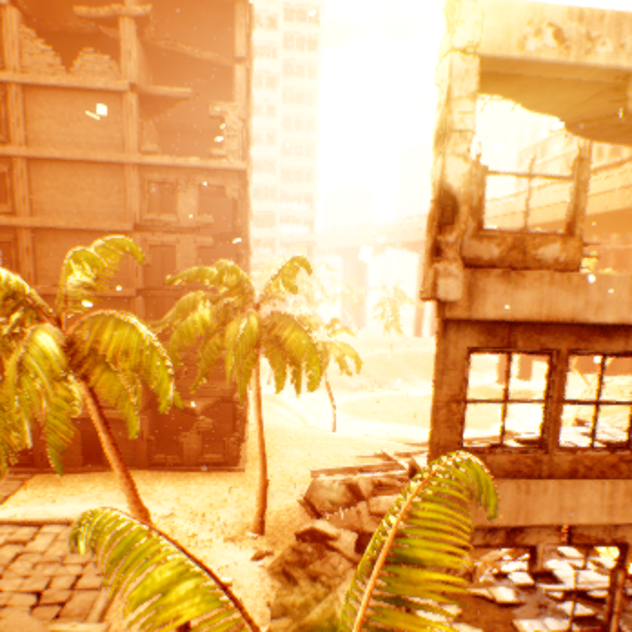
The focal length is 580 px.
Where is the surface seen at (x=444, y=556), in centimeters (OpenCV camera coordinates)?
(99, 186, 420)

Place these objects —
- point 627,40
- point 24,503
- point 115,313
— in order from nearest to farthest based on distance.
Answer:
1. point 627,40
2. point 115,313
3. point 24,503

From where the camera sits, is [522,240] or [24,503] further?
[24,503]

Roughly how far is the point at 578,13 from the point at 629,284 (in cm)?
345

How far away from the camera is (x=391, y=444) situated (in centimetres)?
3779

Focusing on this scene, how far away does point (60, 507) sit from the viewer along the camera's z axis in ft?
79.5

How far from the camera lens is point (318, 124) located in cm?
7661

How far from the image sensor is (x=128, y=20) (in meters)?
29.0

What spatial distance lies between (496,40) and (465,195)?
6.06 feet

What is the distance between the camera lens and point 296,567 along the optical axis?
59.3 feet

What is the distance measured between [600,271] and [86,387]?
64008 millimetres

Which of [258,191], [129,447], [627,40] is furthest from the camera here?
[258,191]

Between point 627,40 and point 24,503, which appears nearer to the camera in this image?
point 627,40

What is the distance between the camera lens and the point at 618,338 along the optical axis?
8218mm

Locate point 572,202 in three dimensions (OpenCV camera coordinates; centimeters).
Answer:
(349, -147, 808)

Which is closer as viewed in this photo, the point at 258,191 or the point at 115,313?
the point at 115,313

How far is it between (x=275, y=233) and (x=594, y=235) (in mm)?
36031

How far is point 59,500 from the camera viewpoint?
26.2 m

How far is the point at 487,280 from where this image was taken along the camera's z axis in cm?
786

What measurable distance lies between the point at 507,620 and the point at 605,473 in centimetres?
344

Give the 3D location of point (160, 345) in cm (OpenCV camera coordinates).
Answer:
(-374, 82, 1425)

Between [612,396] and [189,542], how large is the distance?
161 feet

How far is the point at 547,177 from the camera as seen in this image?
26.4ft
